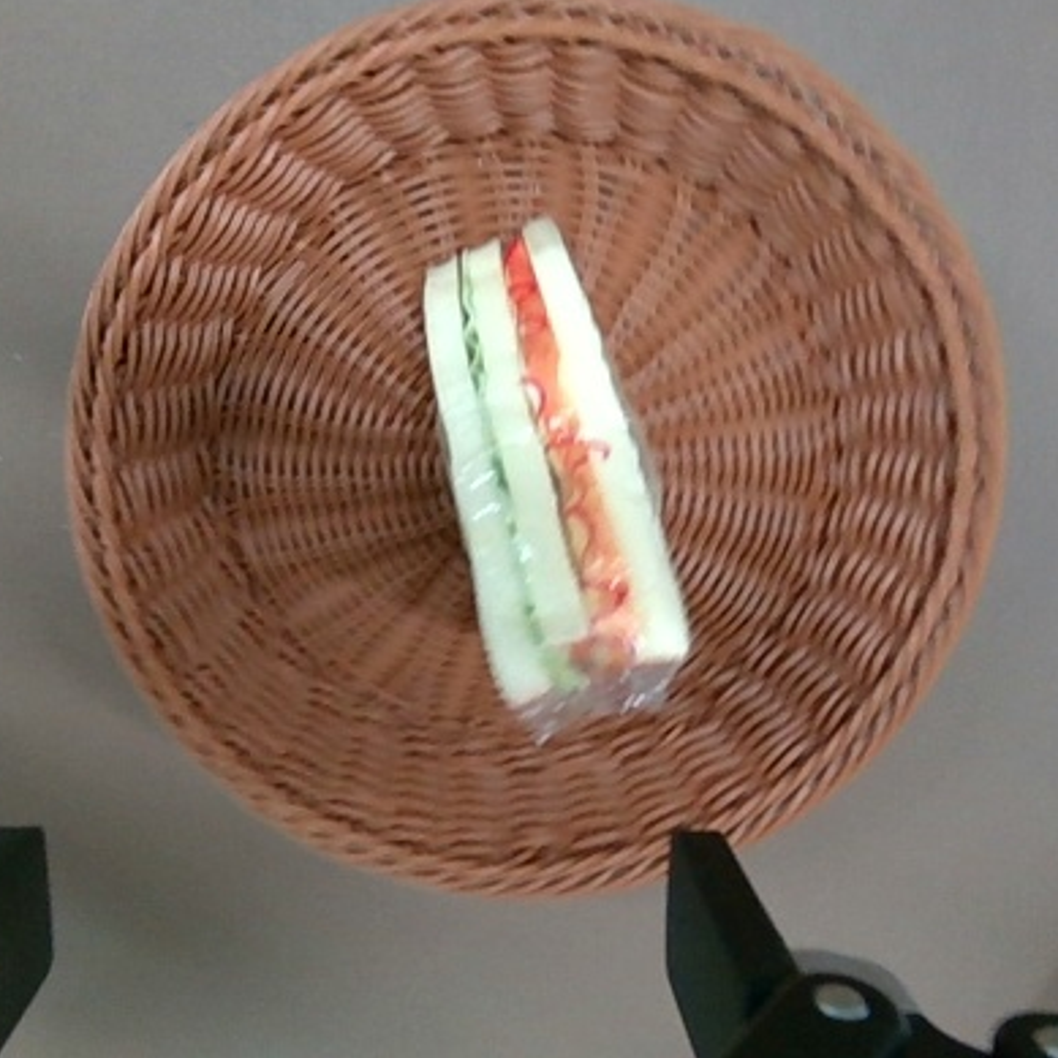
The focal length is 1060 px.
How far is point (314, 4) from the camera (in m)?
0.345
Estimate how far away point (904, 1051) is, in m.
0.098
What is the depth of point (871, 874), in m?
0.425
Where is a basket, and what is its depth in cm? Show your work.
Pixel: (792, 311)
Opposite edges: (69, 439), (1002, 439)
Span in pixels = 1002 - 69 = 933 px
Actual span: about 28.6 cm
Distance = focal length * actual span / span in pixels = 1060 * 28.6 / 933 = 32.5 cm
